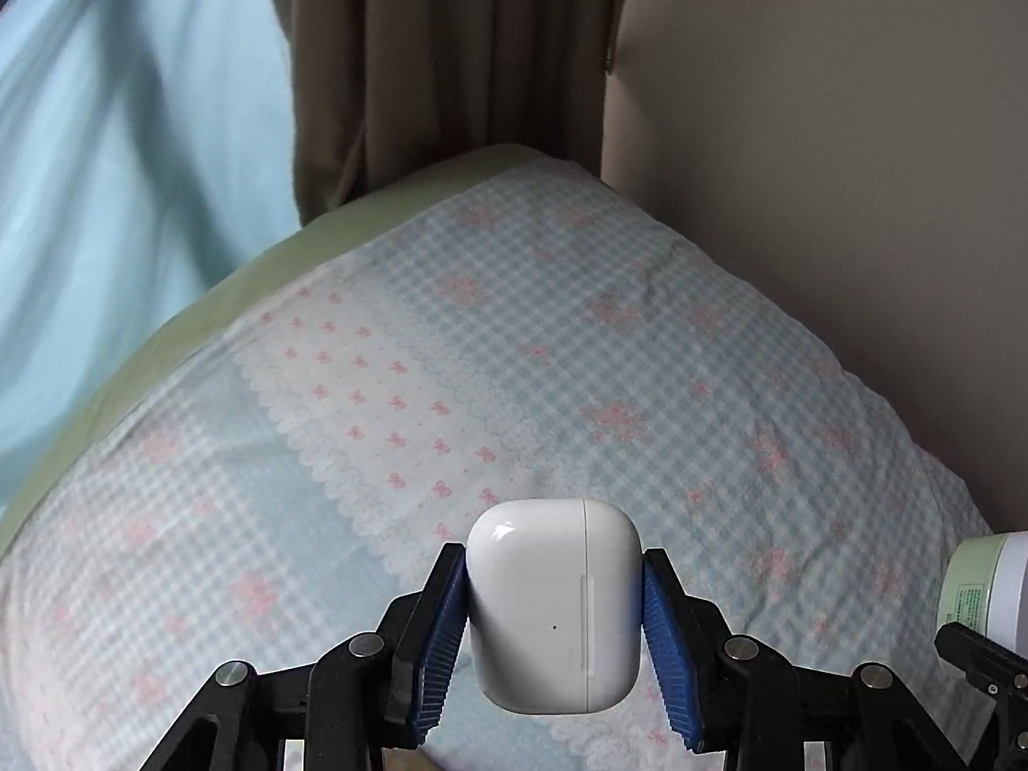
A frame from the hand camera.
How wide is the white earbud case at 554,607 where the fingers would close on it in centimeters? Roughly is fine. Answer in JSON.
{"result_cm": 4}
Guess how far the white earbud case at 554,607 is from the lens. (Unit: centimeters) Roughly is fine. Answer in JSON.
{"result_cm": 10}
